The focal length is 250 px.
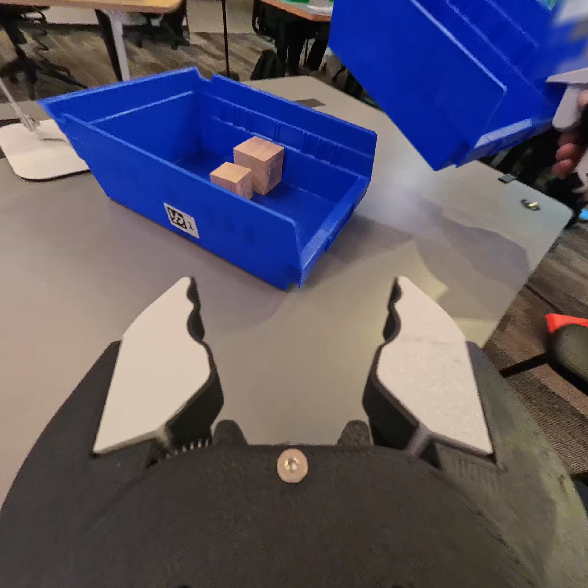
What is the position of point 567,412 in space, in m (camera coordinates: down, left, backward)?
(0.487, -1.125, -1.015)

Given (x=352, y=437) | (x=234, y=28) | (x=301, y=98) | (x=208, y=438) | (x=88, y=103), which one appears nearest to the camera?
(x=352, y=437)

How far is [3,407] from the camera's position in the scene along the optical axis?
0.586ft

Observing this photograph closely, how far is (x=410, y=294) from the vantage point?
10.6 centimetres

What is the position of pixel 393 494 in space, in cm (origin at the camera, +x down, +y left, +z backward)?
(3.7, -1.8, -4.5)

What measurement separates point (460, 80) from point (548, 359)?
0.954ft

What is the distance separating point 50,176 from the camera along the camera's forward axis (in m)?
0.320

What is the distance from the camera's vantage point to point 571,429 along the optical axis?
975mm

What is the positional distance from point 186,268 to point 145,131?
20.5 cm

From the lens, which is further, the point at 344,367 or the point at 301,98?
the point at 301,98

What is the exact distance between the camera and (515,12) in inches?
12.83

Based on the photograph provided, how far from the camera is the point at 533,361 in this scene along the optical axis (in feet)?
1.940

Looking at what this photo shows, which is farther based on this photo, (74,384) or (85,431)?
(74,384)

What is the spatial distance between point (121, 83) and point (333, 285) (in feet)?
1.100

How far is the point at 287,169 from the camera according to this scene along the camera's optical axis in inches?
14.72

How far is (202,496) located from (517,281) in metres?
0.431

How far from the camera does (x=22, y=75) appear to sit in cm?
201.3
